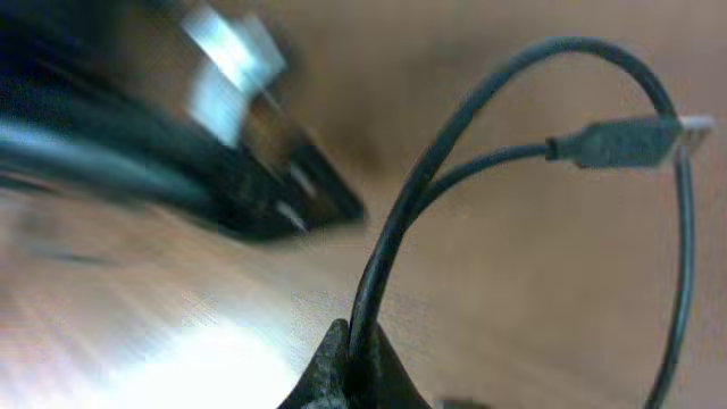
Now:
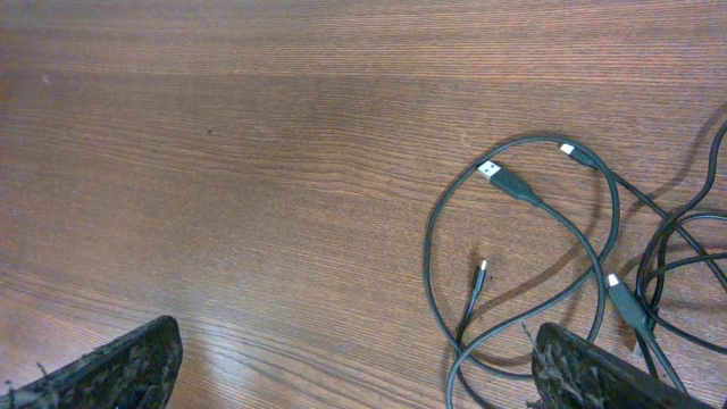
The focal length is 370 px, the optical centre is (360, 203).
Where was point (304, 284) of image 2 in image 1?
[623, 312]
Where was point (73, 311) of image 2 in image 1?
[268, 271]
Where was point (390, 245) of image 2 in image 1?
out of view
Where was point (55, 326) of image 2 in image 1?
[245, 282]
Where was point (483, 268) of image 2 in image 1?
out of view
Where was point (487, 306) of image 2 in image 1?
out of view
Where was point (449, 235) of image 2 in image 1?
out of view
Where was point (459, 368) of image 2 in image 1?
out of view
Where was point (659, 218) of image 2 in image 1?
out of view
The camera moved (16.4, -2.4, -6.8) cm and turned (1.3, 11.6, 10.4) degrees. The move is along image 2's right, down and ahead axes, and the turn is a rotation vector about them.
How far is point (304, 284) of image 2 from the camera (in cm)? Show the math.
Same point in image 1: (623, 312)
Lens distortion: small
Corrected for the turn = (623, 312) rotated by (-1.3, -11.6, -10.4) degrees = (538, 270)
Shift in x = 538 - 304 = 234 px
Pixels from centre = 538 - 360 = 178 px
Depth = (focal length * move right - pixels from centre * move ahead) / shift = (370 * 16.4 - 178 * (-6.8)) / 234 = (6068 - (-1210.4)) / 234 = 7278.4 / 234 = 31.1 cm
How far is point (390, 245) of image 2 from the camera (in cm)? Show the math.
Same point in image 1: out of view, so can't triangulate
Depth ≈ 29.2 cm
